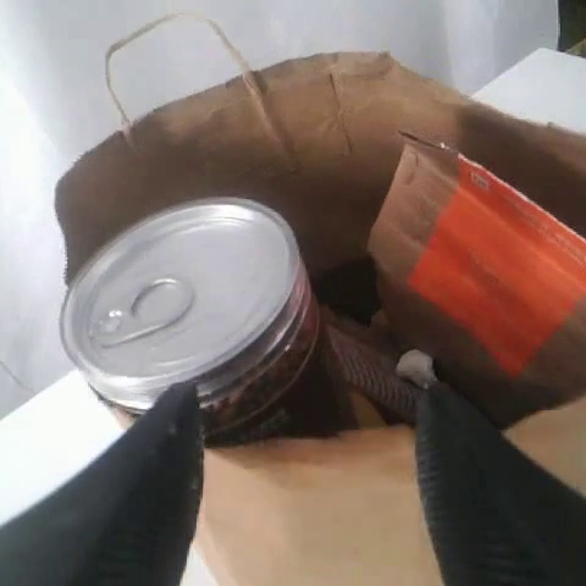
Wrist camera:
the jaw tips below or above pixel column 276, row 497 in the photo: Above
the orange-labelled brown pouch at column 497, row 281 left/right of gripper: Right
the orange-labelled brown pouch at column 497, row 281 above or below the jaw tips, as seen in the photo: Above
